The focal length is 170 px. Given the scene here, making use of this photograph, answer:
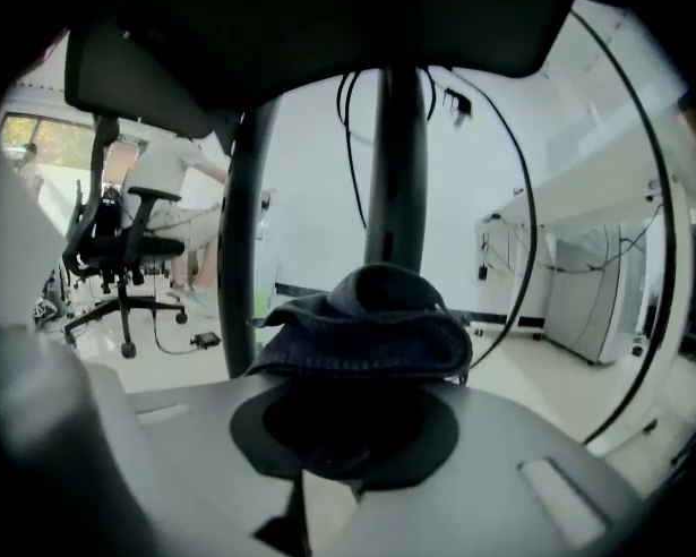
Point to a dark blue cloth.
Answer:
(368, 322)

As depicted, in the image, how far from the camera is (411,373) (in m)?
0.074

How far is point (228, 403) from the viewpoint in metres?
0.049

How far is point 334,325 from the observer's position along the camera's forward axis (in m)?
0.091

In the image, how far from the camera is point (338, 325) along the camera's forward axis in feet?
0.297

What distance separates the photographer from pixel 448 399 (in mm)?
58

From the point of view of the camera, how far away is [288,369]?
7.8 cm

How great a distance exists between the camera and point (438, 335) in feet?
0.281
